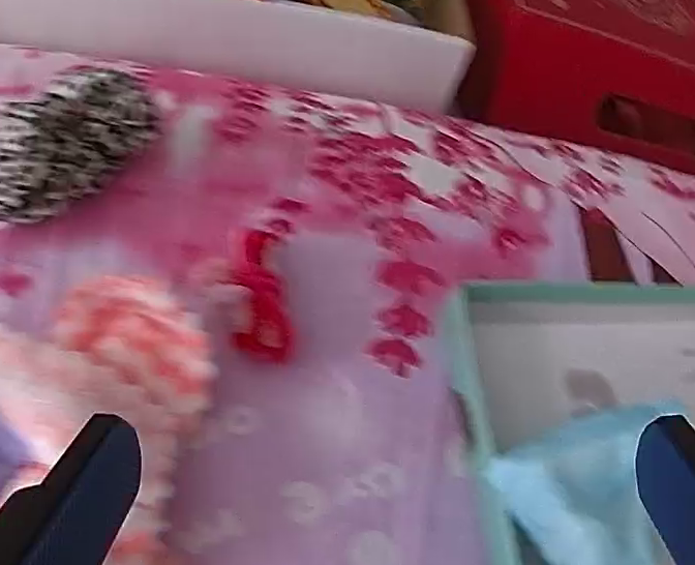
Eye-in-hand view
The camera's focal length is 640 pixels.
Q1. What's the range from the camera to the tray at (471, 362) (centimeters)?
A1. Around 25.0 cm

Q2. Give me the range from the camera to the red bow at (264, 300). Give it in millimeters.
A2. Around 251 mm

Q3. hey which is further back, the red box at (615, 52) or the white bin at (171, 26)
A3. The red box

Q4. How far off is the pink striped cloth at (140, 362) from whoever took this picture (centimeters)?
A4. Around 22.1 cm

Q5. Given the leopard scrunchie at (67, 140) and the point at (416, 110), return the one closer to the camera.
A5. The leopard scrunchie at (67, 140)

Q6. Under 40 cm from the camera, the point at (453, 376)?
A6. Yes

